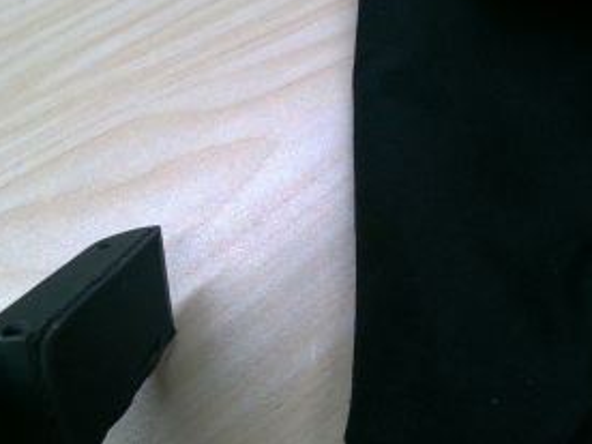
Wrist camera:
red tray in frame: N
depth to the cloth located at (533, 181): 10 cm
